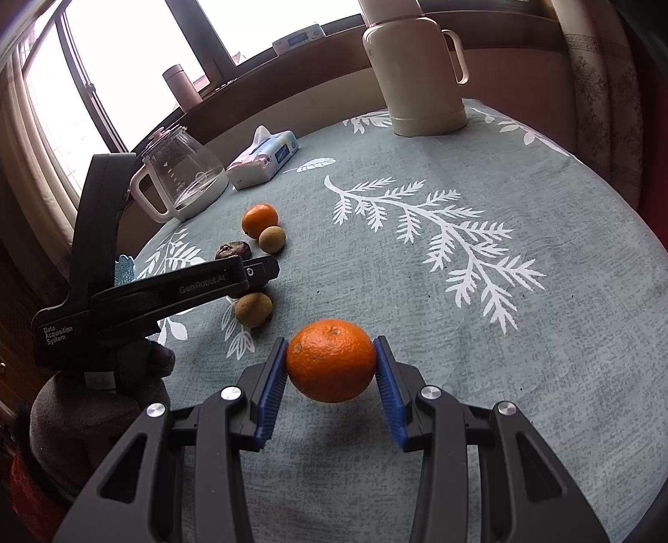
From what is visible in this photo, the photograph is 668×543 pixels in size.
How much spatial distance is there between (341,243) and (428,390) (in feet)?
0.534

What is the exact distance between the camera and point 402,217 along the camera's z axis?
21.3 cm

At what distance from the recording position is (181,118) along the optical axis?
554 millimetres

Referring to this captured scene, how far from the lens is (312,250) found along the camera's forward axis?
0.230 meters

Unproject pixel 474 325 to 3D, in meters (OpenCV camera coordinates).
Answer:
(0.078, 0.029, 0.128)

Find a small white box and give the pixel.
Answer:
(297, 37)

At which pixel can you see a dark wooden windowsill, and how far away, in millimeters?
(290,73), 493 millimeters

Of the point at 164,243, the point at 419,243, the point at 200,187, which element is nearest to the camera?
the point at 419,243

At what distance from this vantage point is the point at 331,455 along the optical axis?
0.106 meters

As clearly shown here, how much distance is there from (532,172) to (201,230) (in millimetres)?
452

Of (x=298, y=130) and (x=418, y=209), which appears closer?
(x=418, y=209)

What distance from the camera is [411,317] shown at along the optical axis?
0.482 feet

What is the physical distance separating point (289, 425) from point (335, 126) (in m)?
0.532

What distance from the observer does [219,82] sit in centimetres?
59.7

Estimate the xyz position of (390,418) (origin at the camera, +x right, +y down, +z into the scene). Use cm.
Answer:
(1.9, 4.9, 7.6)

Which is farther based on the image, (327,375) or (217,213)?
(217,213)

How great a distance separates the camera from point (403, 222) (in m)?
0.209

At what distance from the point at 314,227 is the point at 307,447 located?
197mm

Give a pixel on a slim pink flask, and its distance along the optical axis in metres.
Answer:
[180, 85], 0.490 metres

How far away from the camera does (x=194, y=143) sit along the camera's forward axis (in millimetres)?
448
